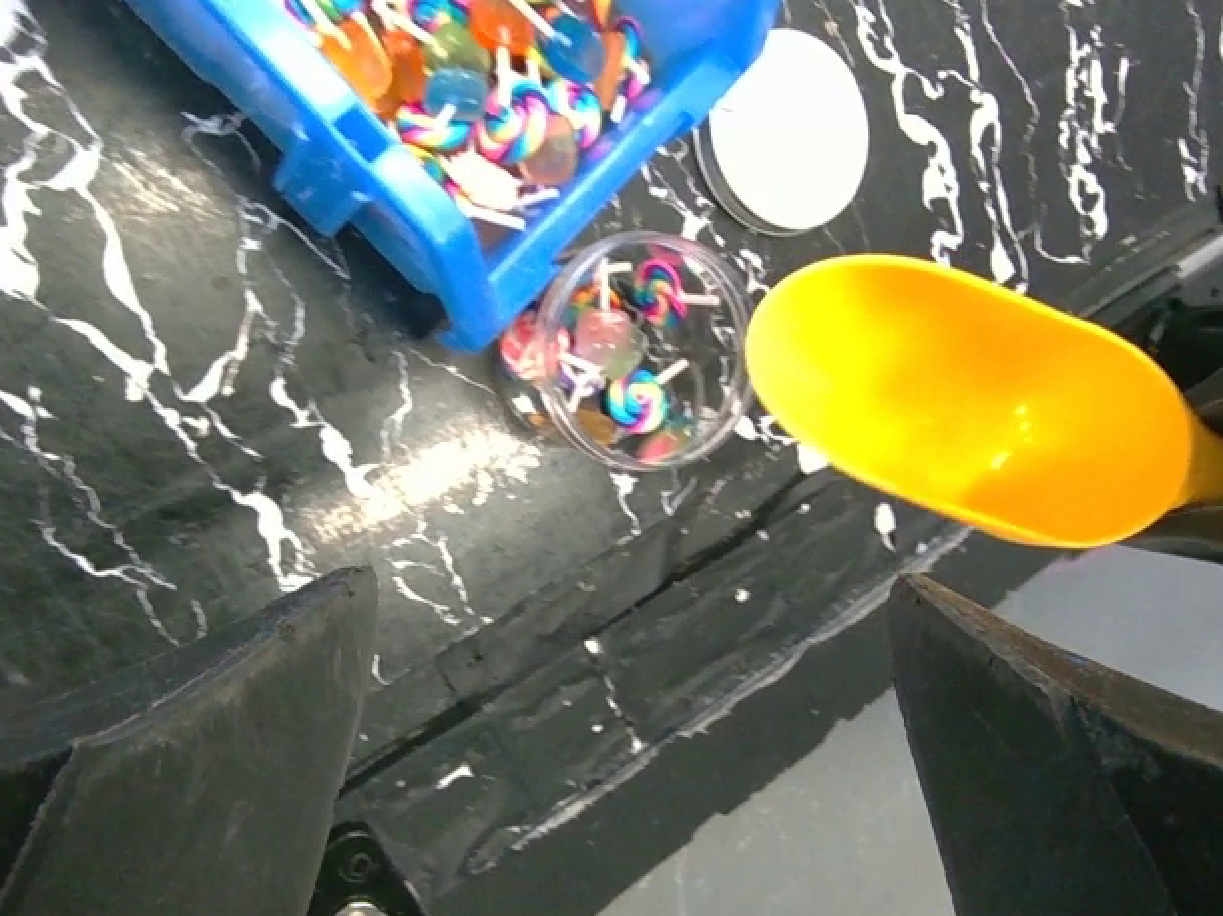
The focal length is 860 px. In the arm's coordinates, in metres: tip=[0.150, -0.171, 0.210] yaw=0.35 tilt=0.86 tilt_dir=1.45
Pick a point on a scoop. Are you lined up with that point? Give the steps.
Scoop: at (965, 397)
Where the gripper would land if it went straight down: (388, 471)
Offset right in the image ≈ 0.123 m
Offset up in the image ≈ 0.031 m
Image right, in the arm's axes = (cos(yaw), sin(yaw)) = (cos(0.35), sin(0.35)) = (0.939, 0.343)
Image up, in the arm's axes = (-sin(yaw), cos(yaw)) = (-0.343, 0.939)
Move = offset right × image right + offset up × image up = 0.123 × (0.939, 0.343) + 0.031 × (-0.343, 0.939) = (0.105, 0.071) m
New position = tip + move = (0.150, -0.171) + (0.105, 0.071) = (0.255, -0.100) m
Distance to move = √(0.105² + 0.071²) = 0.127 m
Lined up (within 0.02 m)? 0.127 ≥ 0.02, so no
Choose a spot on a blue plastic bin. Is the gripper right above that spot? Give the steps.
Blue plastic bin: at (355, 180)
Where the gripper would land if it went straight down: (388, 471)
Offset right in the image ≈ -0.027 m
Offset up in the image ≈ 0.082 m
Image right, in the arm's axes = (cos(yaw), sin(yaw)) = (cos(0.35), sin(0.35)) = (0.939, 0.343)
Image up, in the arm's axes = (-sin(yaw), cos(yaw)) = (-0.343, 0.939)
Move = offset right × image right + offset up × image up = -0.027 × (0.939, 0.343) + 0.082 × (-0.343, 0.939) = (-0.053, 0.068) m
New position = tip + move = (0.150, -0.171) + (-0.053, 0.068) = (0.097, -0.103) m
Distance to move = √((-0.053)² + 0.068²) = 0.086 m
Lined up (within 0.02 m)? 0.086 ≥ 0.02, so no
